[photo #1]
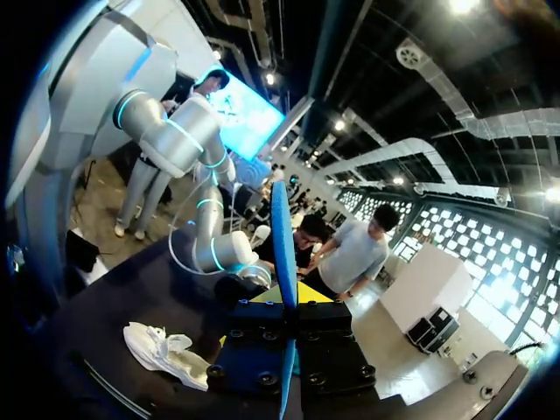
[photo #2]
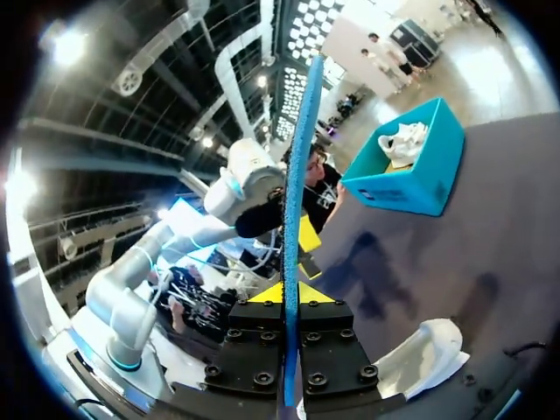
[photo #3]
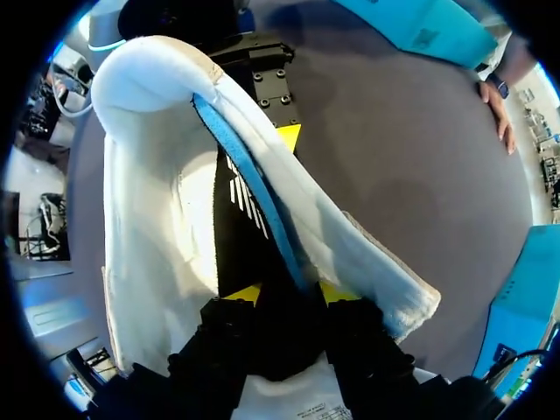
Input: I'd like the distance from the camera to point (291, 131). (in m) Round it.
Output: Looks like 0.1 m.
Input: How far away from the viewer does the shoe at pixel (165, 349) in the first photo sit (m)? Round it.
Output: Roughly 0.2 m from the viewpoint.
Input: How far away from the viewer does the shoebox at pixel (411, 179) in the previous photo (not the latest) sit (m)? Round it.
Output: It's 0.3 m away.
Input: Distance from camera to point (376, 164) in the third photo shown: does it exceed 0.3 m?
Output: No.
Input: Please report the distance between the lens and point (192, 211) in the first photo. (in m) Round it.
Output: Around 2.7 m.
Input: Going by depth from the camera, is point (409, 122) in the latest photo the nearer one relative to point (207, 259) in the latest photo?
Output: No.
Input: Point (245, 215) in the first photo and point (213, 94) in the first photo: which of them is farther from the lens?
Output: Point (245, 215) in the first photo is further away.
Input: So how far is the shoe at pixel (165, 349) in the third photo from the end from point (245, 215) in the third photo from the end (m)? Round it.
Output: About 2.6 m apart.
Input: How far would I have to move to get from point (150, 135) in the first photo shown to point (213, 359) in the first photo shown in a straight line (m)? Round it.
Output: Somewhere around 0.6 m.
